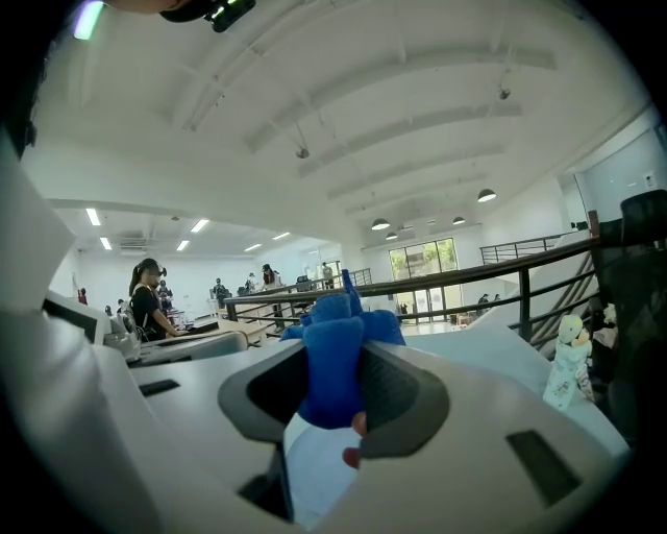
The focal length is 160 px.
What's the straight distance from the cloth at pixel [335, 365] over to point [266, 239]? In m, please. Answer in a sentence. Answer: A straight line from the cloth at pixel [335, 365] to point [266, 239] would be 6.82 meters long.
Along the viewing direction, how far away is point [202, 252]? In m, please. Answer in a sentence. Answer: The z-distance from the camera to point [202, 252] is 4.62 meters.
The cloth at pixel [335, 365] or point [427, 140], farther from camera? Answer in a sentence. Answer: In this photo, of the cloth at pixel [335, 365] and point [427, 140], the more distant one is point [427, 140].
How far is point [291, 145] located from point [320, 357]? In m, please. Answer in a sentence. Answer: Measured in 3D, the distance from point [291, 145] to point [320, 357] is 3.57 meters.
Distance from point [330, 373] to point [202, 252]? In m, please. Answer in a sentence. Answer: The straight-line distance between point [202, 252] and point [330, 373] is 6.46 meters.
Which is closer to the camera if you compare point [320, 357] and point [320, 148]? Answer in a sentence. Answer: Out of point [320, 357] and point [320, 148], closest to the camera is point [320, 357].
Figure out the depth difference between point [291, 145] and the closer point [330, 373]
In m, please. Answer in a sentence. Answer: Behind point [330, 373], at a greater camera distance, sits point [291, 145], by 2.58 meters.
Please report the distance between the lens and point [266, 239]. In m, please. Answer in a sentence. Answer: From the lens, point [266, 239] is about 6.25 meters away.
